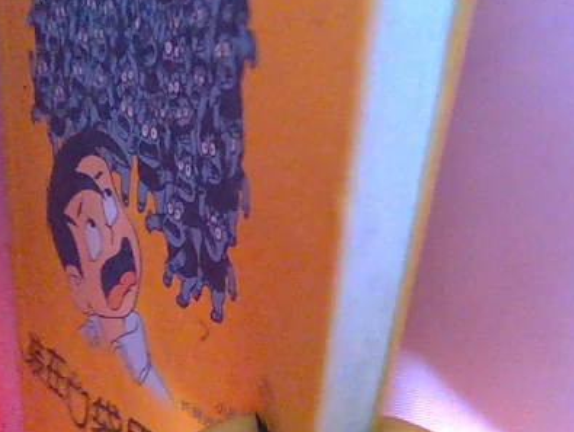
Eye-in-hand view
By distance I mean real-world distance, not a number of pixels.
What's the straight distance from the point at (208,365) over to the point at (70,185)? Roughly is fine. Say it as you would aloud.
Two inches

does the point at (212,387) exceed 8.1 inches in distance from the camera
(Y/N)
N

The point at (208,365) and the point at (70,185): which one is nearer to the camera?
The point at (208,365)

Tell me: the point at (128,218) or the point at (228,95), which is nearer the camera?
The point at (228,95)

